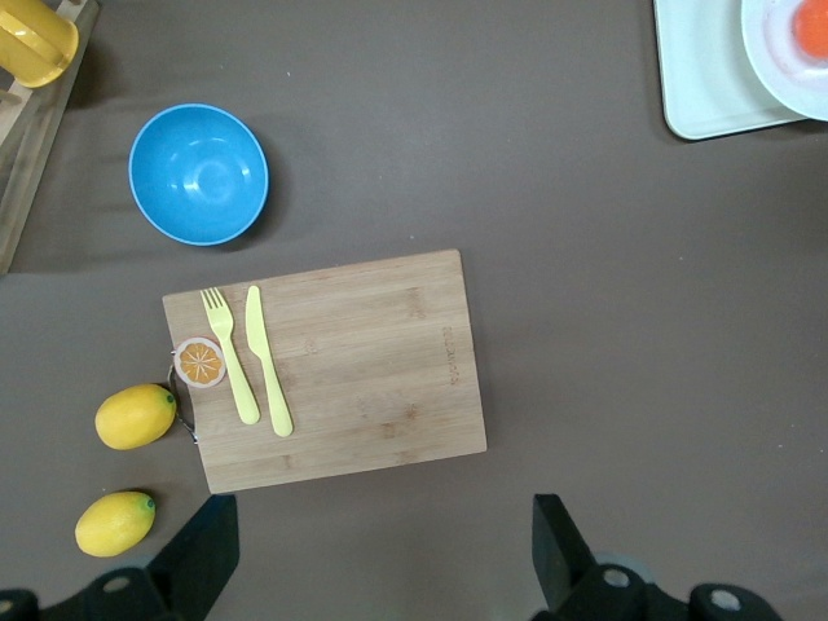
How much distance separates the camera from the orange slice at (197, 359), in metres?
0.552 m
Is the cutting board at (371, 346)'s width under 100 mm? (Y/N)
N
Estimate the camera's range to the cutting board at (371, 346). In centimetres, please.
56.0 cm
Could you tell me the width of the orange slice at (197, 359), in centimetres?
5.6 cm
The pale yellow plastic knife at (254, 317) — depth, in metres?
0.548 m
